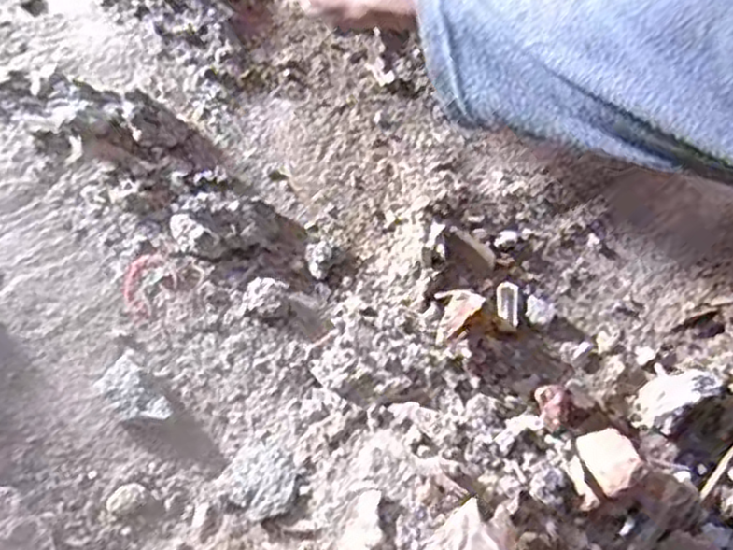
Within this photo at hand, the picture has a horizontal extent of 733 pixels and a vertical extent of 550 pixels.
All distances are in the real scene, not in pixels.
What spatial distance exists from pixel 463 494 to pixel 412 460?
35 millimetres

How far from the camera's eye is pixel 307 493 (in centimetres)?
42.3

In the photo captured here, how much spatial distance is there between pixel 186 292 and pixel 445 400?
18.7 centimetres

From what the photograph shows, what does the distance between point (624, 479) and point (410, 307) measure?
0.169 metres

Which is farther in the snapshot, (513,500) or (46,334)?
(46,334)

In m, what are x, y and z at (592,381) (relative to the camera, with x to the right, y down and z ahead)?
(0.151, 0.072, 0.485)

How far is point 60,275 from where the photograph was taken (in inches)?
19.60

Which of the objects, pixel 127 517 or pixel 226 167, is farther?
pixel 226 167

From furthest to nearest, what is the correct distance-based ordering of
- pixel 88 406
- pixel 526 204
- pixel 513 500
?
1. pixel 526 204
2. pixel 88 406
3. pixel 513 500

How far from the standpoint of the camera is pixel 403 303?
0.490m

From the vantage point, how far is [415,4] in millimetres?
395

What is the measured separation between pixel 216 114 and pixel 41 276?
17.3 centimetres

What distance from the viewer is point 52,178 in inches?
20.33

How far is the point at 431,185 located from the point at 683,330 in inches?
7.90

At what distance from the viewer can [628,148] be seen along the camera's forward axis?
35.0cm

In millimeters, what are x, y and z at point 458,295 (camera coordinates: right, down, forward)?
(61, 15, 487)

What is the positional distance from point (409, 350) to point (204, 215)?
0.166 meters

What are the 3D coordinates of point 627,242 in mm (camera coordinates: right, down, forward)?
(186, -23, 522)

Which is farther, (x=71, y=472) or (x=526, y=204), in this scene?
(x=526, y=204)

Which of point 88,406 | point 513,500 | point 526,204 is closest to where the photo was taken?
point 513,500

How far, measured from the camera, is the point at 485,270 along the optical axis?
50.8 centimetres

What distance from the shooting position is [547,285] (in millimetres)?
511

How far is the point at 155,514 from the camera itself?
44.1cm
